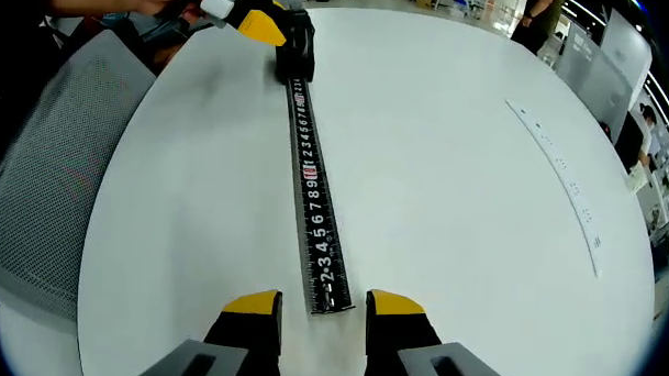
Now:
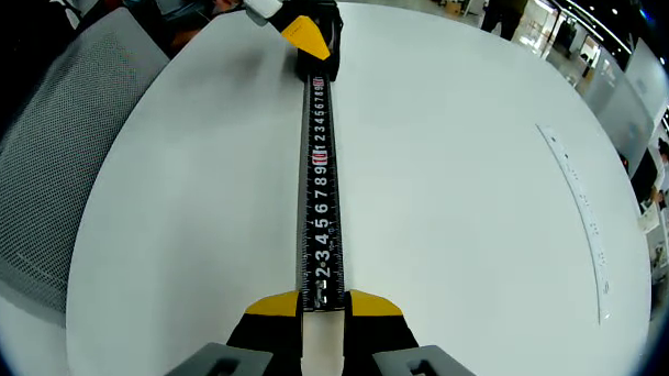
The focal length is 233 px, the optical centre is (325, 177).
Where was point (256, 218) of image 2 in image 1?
[255, 208]
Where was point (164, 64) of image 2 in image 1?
[152, 80]
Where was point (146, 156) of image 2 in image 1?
[145, 167]
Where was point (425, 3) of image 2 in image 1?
[396, 0]
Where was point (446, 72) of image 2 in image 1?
[417, 63]
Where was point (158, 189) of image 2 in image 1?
[161, 194]
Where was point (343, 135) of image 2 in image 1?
[325, 129]
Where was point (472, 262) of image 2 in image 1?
[457, 227]
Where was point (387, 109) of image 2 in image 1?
[363, 102]
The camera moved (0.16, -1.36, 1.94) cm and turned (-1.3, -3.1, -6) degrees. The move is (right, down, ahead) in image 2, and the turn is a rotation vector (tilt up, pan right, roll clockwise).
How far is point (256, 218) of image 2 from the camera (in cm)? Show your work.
In image 1: (255, 208)
Lens distortion: small
Without the rotation = (255, 208) rotated by (1.3, 3.1, 6) degrees = (266, 196)
Parallax in y = 196 − 218 = -22 px
Pixels from centre = 196 − 177 = 19 px
Depth = (focal length × move down − pixels from centre × move ahead) / parallax = (233 × (-1.36) − 19 × 1.94) / (-22) = (-316.88 − 36.86) / (-22) = -353.74 / (-22) = 16.1 cm
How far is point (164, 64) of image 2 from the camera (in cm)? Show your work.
In image 1: (152, 80)
Lens distortion: too large to triangulate
Depth ≈ 30.5 cm
